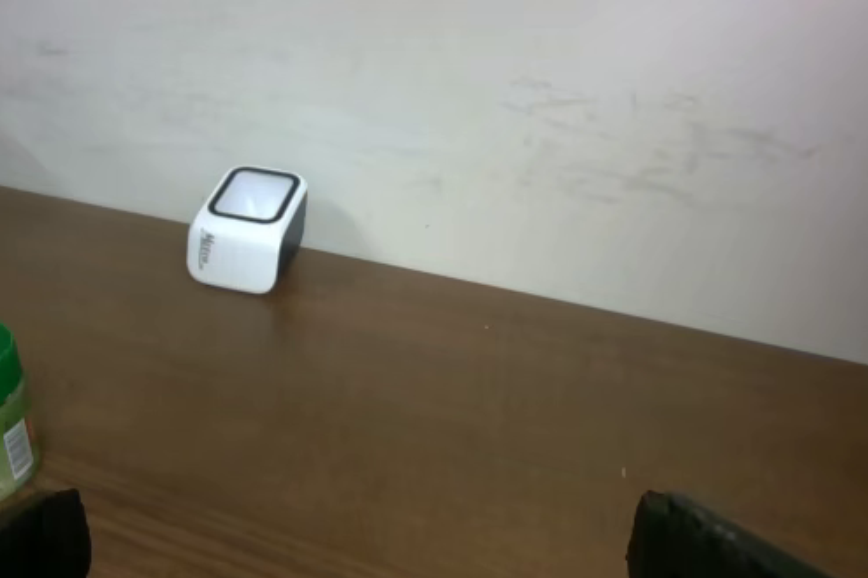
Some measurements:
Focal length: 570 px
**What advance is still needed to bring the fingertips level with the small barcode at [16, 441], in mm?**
168 mm

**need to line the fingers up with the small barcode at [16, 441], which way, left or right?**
left

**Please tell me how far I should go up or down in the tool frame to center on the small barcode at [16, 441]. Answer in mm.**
112 mm down

